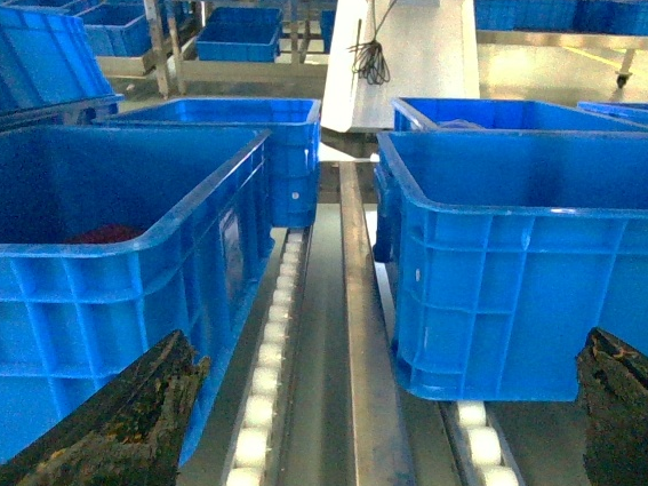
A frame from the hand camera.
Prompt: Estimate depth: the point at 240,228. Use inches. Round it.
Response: 18

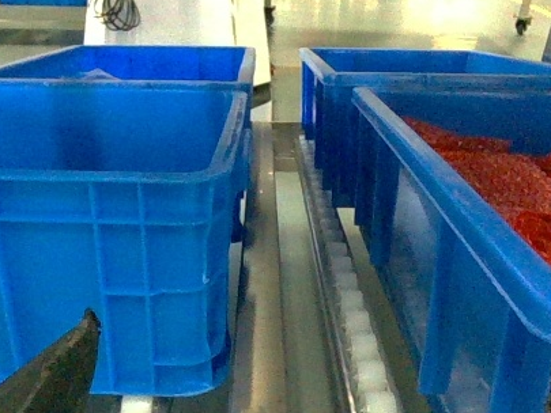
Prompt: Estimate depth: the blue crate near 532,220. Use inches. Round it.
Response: 17

